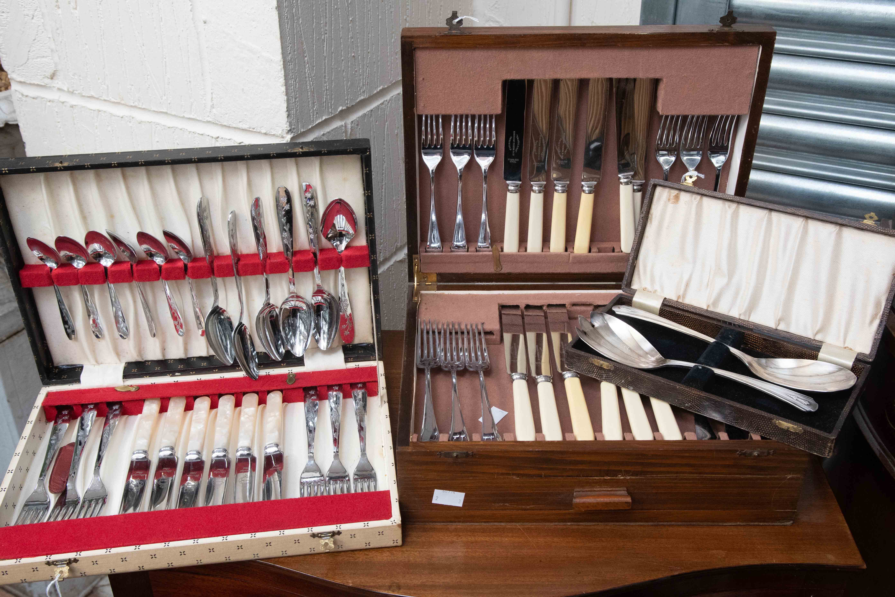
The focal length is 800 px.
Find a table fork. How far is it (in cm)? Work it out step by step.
Pixel: (432, 162)
Endpoints: (432, 114), (432, 250)
Apparent span = 250 - 114 = 136 px
Physical span ≈ 15.8 cm
Depth = focal length × physical span / apparent span = 800 × 15.8 / 136 = 92.9 cm
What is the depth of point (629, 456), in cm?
72.6
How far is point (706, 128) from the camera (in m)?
0.928
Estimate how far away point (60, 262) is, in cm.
83.3
